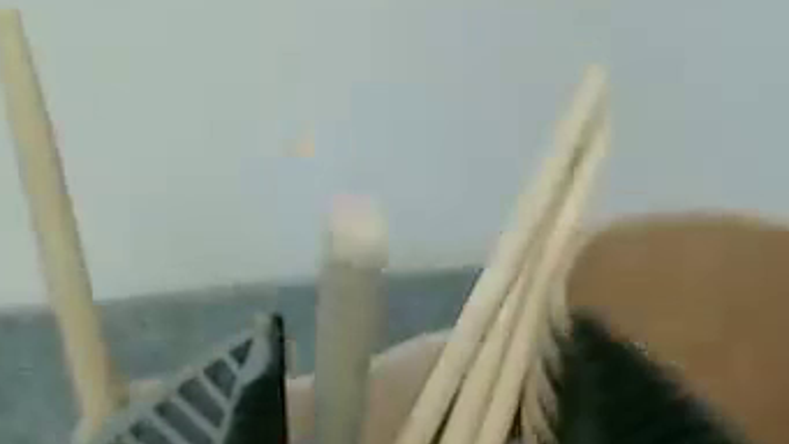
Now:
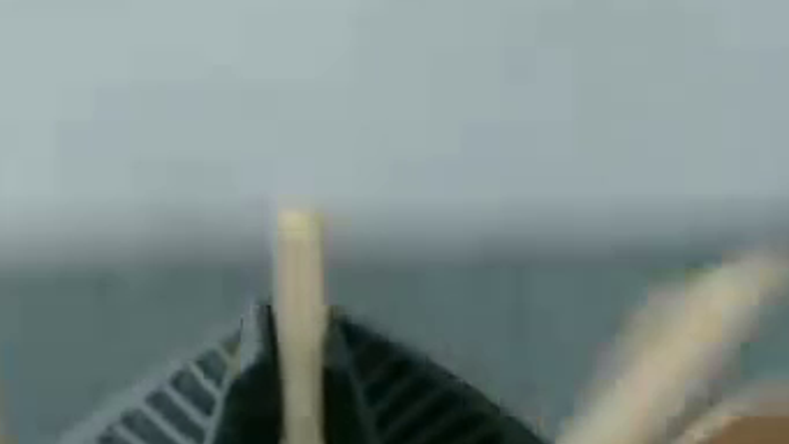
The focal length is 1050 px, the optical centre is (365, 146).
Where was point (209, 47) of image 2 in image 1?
[265, 118]
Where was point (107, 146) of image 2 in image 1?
[176, 222]
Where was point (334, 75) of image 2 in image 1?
[385, 135]
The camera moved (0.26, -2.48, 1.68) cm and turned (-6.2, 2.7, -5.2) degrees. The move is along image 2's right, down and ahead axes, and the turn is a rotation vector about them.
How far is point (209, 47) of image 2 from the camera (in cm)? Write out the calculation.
Match in image 1: (265, 118)
Lens distortion: small
With the camera's turn undone = (265, 118) rotated by (6.2, -2.7, 5.2) degrees = (222, -8)
Shift in y = -8 - 47 = -55 px
Pixels from centre = -8 - 146 = -154 px
Depth = (focal length * move down - pixels from centre * move ahead) / shift = (1050 * (-2.48) - (-154) * 1.68) / (-55) = (-2604 - (-258.72)) / (-55) = -2345.28 / (-55) = 42.6 cm
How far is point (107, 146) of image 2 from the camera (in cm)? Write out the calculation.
Match in image 1: (176, 222)
Lens distortion: small
With the camera's turn undone = (176, 222) rotated by (6.2, -2.7, 5.2) degrees = (124, 89)
Shift in y = 89 - 146 = -57 px
Pixels from centre = 89 - 146 = -57 px
Depth = (focal length * move down - pixels from centre * move ahead) / shift = (1050 * (-2.48) - (-57) * 1.68) / (-57) = (-2604 - (-95.76)) / (-57) = -2508.24 / (-57) = 44.0 cm
